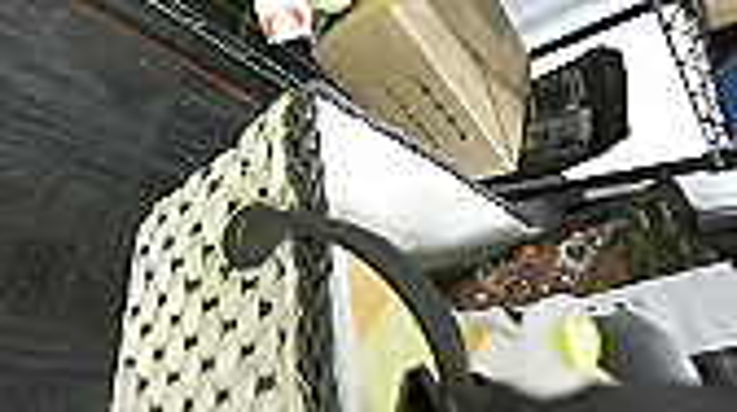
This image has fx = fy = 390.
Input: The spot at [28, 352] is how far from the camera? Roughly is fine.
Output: That's 45cm.
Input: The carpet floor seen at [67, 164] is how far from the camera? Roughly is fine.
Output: That's 50cm.
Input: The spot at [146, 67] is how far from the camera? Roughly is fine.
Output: That's 59cm.
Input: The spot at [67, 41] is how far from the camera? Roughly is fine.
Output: That's 52cm.
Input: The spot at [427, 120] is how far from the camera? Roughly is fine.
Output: That's 57cm.
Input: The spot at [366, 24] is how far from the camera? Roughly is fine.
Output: That's 48cm.
